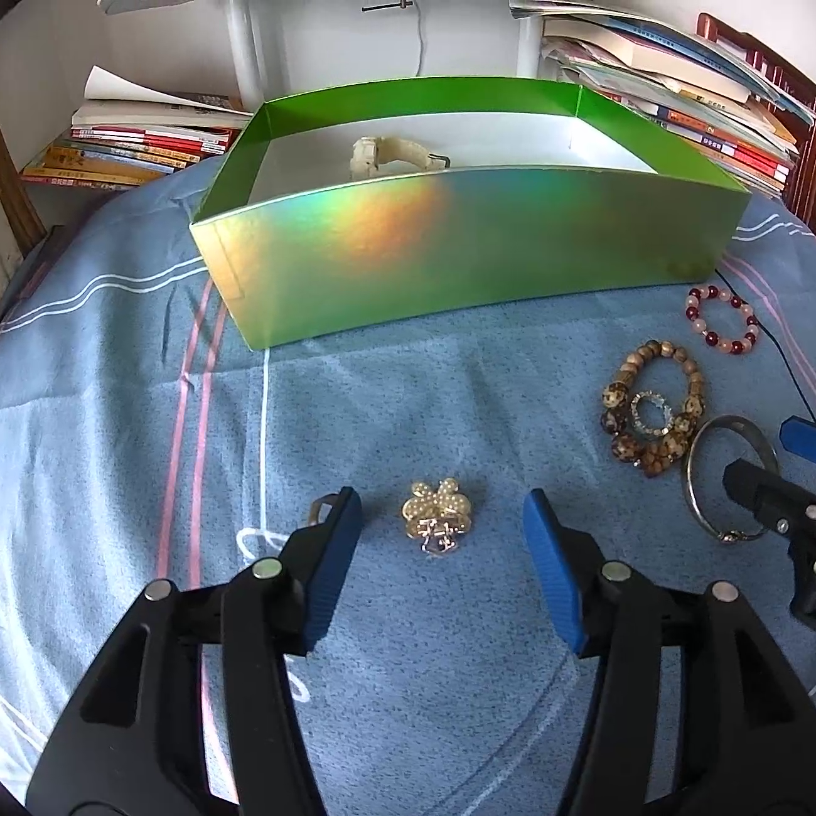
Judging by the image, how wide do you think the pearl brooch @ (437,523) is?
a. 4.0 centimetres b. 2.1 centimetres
b

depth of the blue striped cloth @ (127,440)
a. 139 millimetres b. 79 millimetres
a

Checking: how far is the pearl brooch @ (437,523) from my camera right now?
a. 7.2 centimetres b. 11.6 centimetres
b

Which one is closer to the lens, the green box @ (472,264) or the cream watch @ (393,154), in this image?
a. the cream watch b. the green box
b

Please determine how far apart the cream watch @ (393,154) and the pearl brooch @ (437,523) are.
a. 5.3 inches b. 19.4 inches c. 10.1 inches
c

